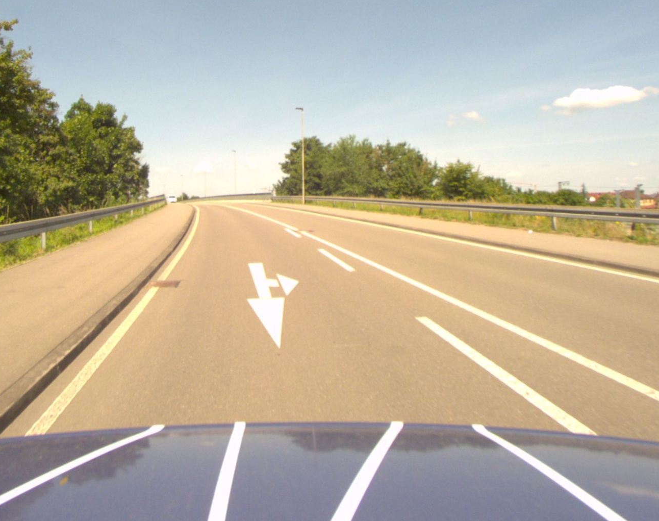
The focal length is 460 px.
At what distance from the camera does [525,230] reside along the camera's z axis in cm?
1573

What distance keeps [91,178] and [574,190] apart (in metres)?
84.7

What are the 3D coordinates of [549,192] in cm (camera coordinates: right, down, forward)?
(3614, -1212, 8645)

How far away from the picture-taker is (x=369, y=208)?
28.2 m

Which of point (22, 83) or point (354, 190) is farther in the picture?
point (354, 190)

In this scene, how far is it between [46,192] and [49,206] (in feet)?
3.41

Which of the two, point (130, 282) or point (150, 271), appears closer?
point (130, 282)

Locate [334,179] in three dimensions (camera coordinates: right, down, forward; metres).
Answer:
(0.22, -6.48, 37.42)

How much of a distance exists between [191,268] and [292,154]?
149 ft

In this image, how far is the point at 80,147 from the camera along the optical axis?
74.1 ft

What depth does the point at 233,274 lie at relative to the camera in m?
8.91

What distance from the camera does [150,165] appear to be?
4601 cm

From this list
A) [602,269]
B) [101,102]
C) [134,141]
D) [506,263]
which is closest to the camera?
[602,269]

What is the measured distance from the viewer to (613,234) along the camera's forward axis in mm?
12740

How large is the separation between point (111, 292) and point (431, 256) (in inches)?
283

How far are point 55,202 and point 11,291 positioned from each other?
1265 cm

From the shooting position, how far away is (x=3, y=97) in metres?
11.5

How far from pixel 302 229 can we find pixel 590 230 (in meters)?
9.28

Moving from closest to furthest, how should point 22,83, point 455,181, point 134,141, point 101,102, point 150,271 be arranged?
point 150,271 → point 22,83 → point 455,181 → point 101,102 → point 134,141

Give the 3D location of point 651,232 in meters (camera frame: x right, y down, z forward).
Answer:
(6.98, -0.74, 11.96)

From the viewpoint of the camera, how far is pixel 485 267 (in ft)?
32.6

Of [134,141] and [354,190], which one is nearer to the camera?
[354,190]

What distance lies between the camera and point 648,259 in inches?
415
